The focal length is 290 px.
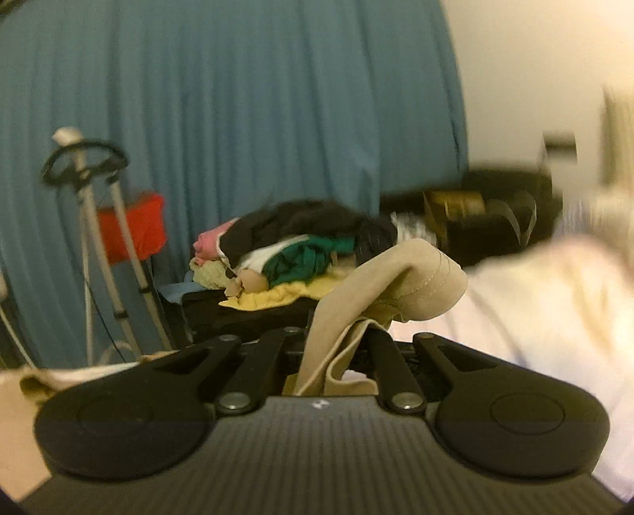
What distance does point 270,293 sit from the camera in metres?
0.86

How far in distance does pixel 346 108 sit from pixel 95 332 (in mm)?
1639

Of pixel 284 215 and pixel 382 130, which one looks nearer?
pixel 284 215

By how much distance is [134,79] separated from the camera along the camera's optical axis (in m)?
0.93

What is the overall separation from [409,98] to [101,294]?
173.1 centimetres

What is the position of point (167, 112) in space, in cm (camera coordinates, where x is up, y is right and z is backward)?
(59.0, -67.0, -104.7)

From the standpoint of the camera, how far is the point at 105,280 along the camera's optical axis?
26.80 inches

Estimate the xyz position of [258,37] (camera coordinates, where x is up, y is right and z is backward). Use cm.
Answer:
(95.8, -28.6, -105.7)

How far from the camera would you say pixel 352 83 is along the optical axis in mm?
1184

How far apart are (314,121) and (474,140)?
91.0 centimetres

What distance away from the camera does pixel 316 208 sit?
37.52 inches

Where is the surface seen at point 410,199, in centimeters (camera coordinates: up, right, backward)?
(23.1, 42.3, -134.0)

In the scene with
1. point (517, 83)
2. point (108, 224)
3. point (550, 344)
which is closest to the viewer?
point (550, 344)

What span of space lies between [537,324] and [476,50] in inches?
61.40

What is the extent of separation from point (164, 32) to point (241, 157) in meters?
0.76

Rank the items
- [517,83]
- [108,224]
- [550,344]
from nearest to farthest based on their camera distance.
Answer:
[550,344]
[108,224]
[517,83]

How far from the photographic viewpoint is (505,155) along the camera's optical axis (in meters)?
1.22

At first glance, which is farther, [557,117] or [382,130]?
[382,130]

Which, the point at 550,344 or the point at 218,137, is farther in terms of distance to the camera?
the point at 218,137

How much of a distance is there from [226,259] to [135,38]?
1128 mm

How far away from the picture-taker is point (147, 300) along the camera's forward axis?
0.90 metres

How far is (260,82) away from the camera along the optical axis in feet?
3.70

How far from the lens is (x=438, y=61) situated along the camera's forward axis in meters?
1.29
